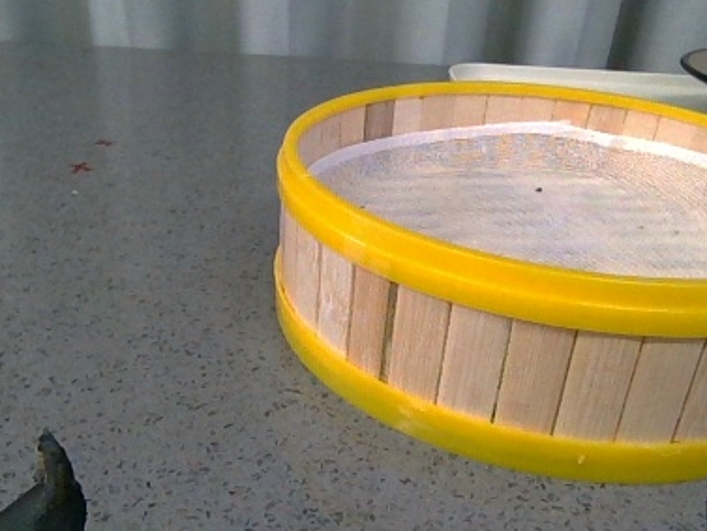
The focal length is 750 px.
**distance from camera to the point at (x=147, y=391)?
A: 37.3 centimeters
B: 24.8 centimeters**
B

**Tell me if the point at (x=14, y=387) is beyond 50 centimeters from the camera.
A: Yes
B: No**
B

**Estimate how far from the lens the point at (x=254, y=486) is.
A: 5.0 centimeters
B: 8.1 centimeters
C: 20.9 centimeters
D: 13.0 centimeters**
C

**What's the depth to the point at (x=102, y=488)?
A: 32.3 centimeters
B: 20.4 centimeters**
B

**What's the camera's distance to the point at (x=190, y=254)?
A: 34.4 centimeters
B: 16.2 centimeters**
A

**Find which of the point at (x=105, y=85) and the point at (x=602, y=60) lies farther from the camera.
A: the point at (x=105, y=85)
B: the point at (x=602, y=60)**
B

